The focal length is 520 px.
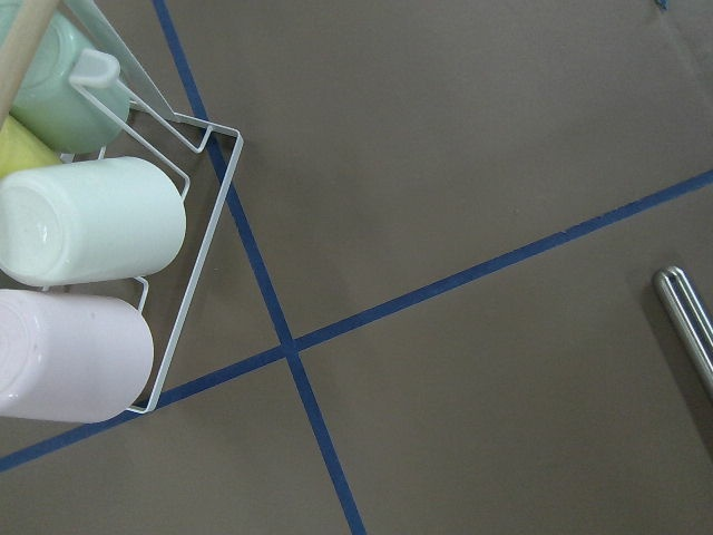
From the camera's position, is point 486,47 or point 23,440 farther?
point 486,47

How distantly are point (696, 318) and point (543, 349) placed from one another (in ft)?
0.378

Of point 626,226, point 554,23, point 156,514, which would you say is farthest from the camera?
point 554,23

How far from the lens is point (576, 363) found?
39.7cm

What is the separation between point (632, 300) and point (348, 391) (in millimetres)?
232

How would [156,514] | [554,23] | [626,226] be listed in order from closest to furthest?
[156,514] → [626,226] → [554,23]

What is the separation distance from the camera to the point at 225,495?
38.2 cm

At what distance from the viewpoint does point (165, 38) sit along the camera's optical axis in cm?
44.2

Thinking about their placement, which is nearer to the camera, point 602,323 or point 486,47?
point 602,323

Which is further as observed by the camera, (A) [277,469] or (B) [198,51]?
(B) [198,51]

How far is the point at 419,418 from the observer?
391mm

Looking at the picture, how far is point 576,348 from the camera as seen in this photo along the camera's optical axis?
39.9 centimetres

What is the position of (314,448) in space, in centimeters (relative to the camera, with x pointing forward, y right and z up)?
(38.8, -3.2, -13.3)

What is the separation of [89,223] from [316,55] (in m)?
0.259

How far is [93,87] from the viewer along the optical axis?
10.87 inches

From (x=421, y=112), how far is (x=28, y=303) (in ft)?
1.038

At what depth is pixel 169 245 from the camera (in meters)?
0.317

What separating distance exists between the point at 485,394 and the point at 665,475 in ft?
0.474

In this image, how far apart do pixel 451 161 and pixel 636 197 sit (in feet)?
0.497

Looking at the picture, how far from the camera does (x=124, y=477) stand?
1.262 feet

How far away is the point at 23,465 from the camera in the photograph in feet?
1.268

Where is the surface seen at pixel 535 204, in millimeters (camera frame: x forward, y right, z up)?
(417, 143, 53)

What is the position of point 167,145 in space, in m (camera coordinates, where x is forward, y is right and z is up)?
(0.425, -0.155, 0.103)
